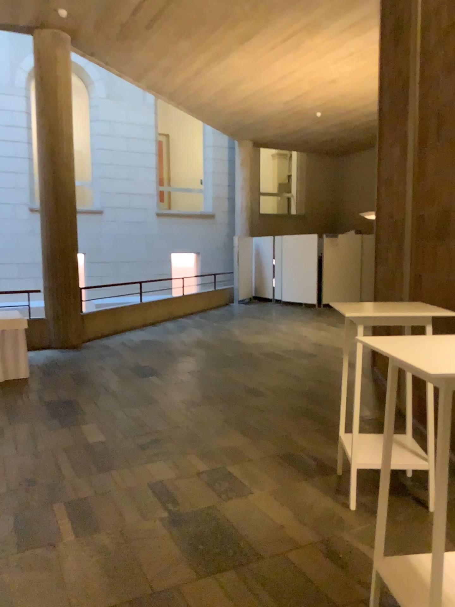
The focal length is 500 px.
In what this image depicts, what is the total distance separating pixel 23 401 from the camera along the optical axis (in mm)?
4992

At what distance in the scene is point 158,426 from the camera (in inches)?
168

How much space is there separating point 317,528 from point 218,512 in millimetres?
569

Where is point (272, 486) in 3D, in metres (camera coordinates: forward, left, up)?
(3.19, -0.29, -1.20)

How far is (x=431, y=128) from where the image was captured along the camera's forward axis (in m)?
4.05

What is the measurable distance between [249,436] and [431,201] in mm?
2448

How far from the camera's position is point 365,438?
270 centimetres

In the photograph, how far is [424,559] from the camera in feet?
6.27

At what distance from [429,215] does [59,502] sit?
3.52 m

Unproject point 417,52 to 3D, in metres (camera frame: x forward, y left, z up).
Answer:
(3.85, -1.46, 1.87)

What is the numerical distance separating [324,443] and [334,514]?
1.05 metres

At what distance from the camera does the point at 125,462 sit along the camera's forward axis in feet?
11.7

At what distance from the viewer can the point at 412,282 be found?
4.44 m

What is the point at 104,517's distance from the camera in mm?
2854

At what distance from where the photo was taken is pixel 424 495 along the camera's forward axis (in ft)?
9.90

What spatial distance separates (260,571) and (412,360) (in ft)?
4.64

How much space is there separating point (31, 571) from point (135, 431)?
70.9 inches

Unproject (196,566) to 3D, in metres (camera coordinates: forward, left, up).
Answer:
(2.42, 0.14, -1.30)
